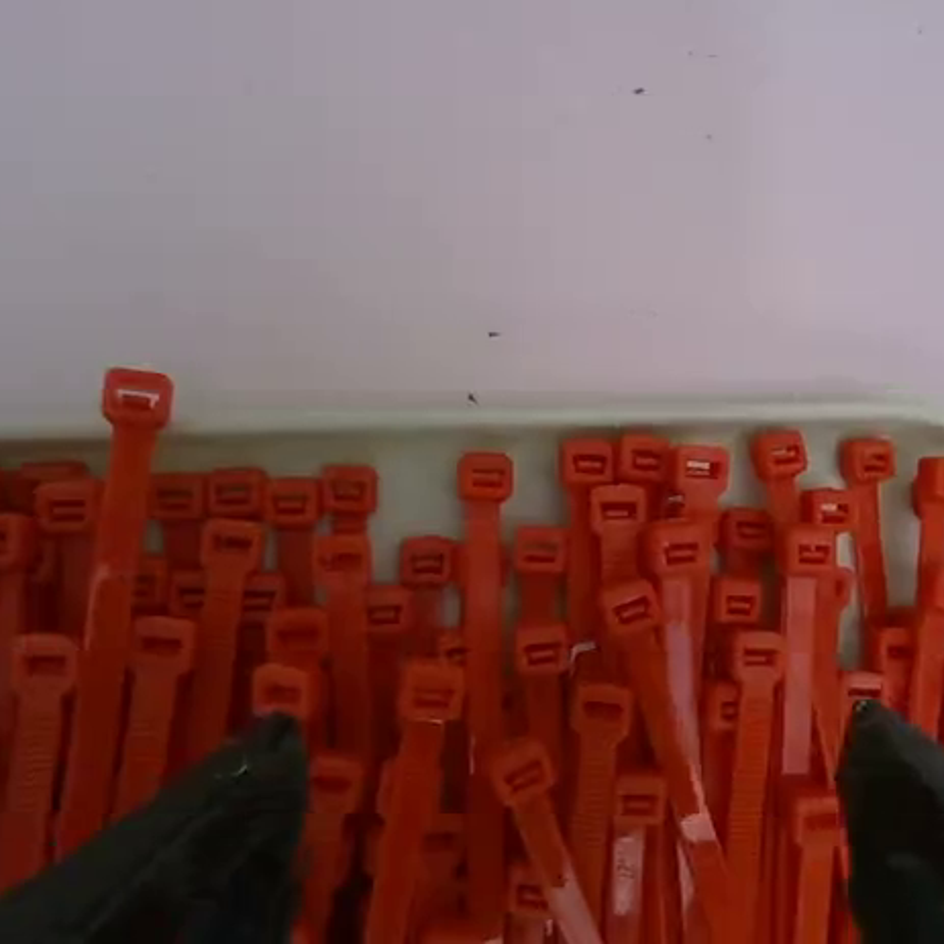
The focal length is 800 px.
Q: To line up sideways with the heaped tray at 416,449, should the gripper move to the left or to the right? Answer in JSON.
A: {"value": "left"}
Q: In what sideways direction, relative to this photo, does the strip at 45,659 have to be moved to line up with the gripper? Answer in JSON.
A: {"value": "right"}
Q: Compared to the strip at 45,659, which way vertically is the heaped tray at 416,449 in the image, down or up? Answer in JSON.
A: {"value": "up"}
